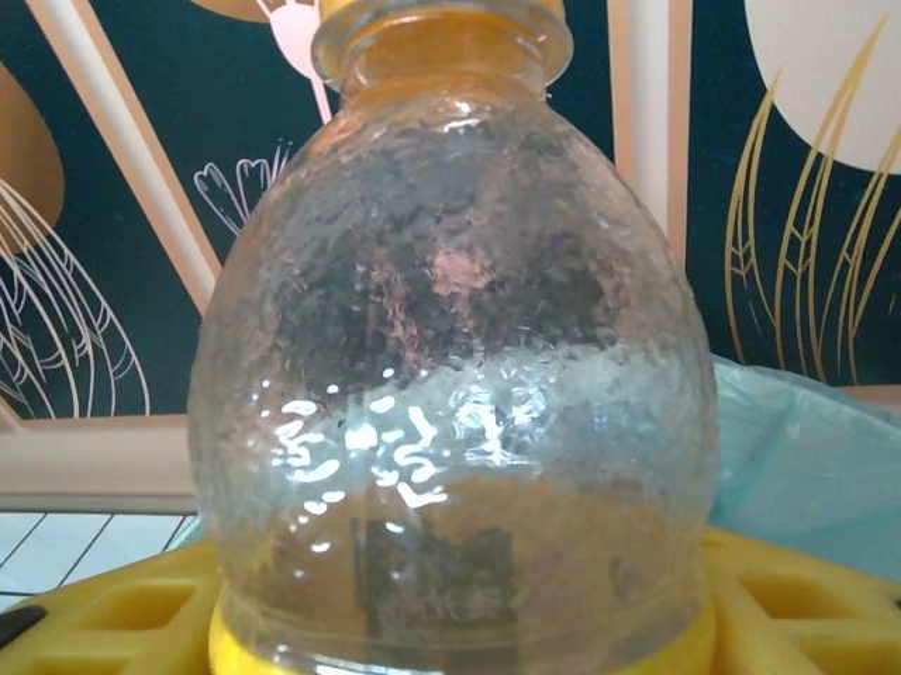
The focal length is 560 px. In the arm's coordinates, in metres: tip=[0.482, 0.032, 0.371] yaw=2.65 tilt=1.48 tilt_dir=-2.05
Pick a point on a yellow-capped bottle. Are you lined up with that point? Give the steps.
Yellow-capped bottle: at (455, 450)
Going straight down, the gripper lands at: (462, 548)
Error right in the image ~ 0.007 m
Error up in the image ~ -0.015 m, after correcting for the viewing angle (in raw pixels, the point is above the landing spot)
Image right, in the arm's axes = (cos(yaw), sin(yaw)) = (cos(2.65), sin(2.65)) = (-0.882, 0.472)
Image up, in the arm's axes = (-sin(yaw), cos(yaw)) = (-0.472, -0.882)
Move = error right * image right + error up * image up = 0.007 * (-0.882, 0.472) + (-0.015) * (-0.472, -0.882) = (0.001, 0.017) m
Goal = tip + move = (0.482, 0.032) + (0.001, 0.017) = (0.483, 0.049) m
Distance to move = sqrt(0.001**2 + 0.017**2) = 0.017 m
Lined up (within 0.02 m)? 0.017 < 0.02, so yes
